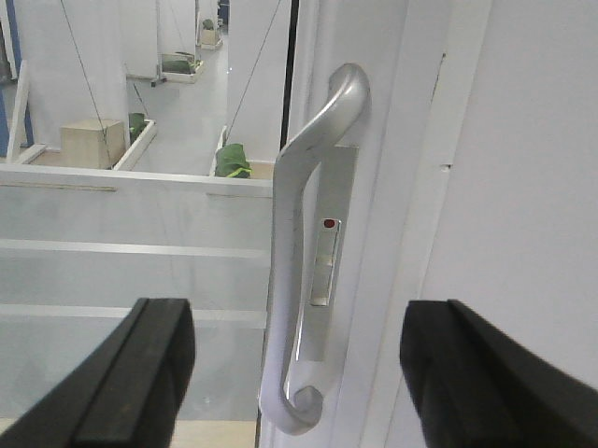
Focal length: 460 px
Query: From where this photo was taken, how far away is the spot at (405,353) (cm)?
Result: It's roughly 11.3 cm from the lens.
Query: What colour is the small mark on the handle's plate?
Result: Red
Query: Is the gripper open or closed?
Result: The gripper is open, with its two dark fingers apart.
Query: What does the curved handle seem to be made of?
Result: It seems to be made of grey or white plastic or painted metal.
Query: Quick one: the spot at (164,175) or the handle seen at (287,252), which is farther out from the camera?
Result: The spot at (164,175) is more distant.
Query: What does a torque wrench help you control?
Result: How tightly a bolt is turned
